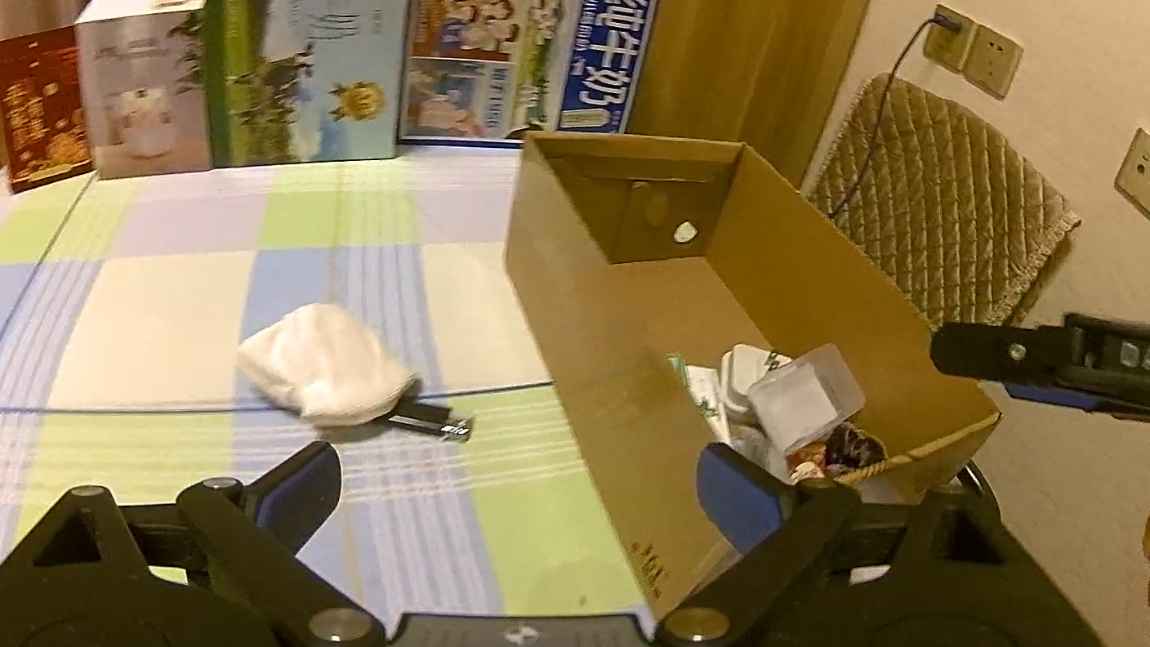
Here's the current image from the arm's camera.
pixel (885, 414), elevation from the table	6cm
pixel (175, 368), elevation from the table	0cm
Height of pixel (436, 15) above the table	16cm
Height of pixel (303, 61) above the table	12cm
